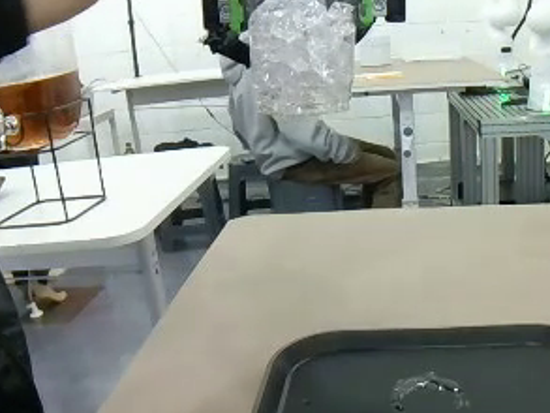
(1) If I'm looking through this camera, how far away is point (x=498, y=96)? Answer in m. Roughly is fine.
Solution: 2.70 m
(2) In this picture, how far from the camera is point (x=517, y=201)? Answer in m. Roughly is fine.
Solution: 2.61 m
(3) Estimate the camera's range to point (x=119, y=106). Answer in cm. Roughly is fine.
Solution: 384 cm
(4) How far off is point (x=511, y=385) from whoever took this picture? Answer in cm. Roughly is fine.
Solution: 47 cm
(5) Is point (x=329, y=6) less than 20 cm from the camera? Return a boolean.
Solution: false
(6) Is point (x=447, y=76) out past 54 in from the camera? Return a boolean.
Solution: true
